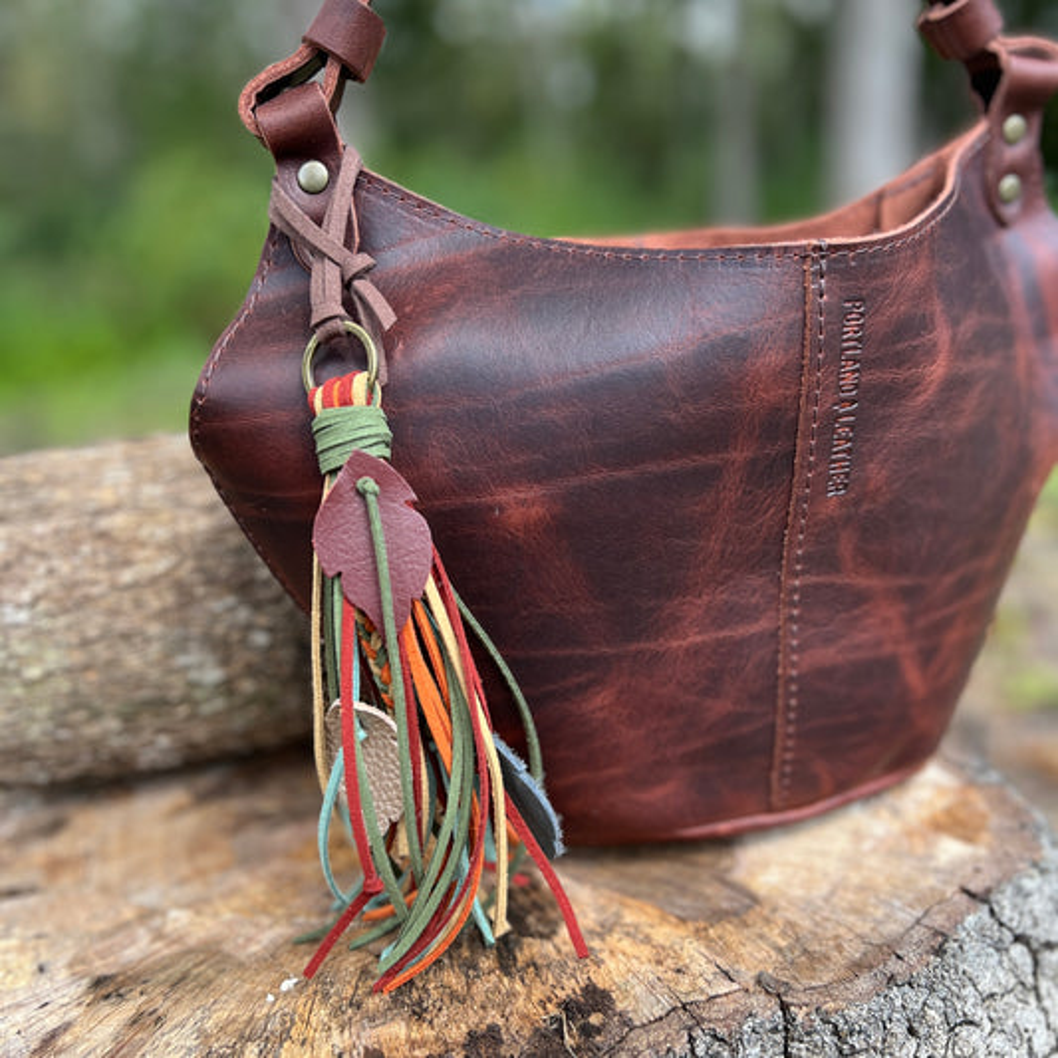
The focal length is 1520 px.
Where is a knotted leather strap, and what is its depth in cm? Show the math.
Location: (334, 257)
Edges: (344, 149), (382, 380)
Span in pixels = sqrt((382 - 344)^2 + (380 - 149)^2) = 234 px
Real span: about 7.5 cm
Distance = focal length * real span / span in pixels = 1520 * 7.5 / 234 = 48.7 cm
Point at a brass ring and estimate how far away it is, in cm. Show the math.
Location: (366, 348)
Edges: (302, 362), (378, 350)
Span in pixels = sqrt((378 - 302)^2 + (362 - 350)^2) = 77 px
Real span: about 2.4 cm
Distance = focal length * real span / span in pixels = 1520 * 2.4 / 77 = 47.4 cm
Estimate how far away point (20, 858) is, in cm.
64.7
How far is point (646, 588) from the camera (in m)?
0.53
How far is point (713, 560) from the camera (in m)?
0.53
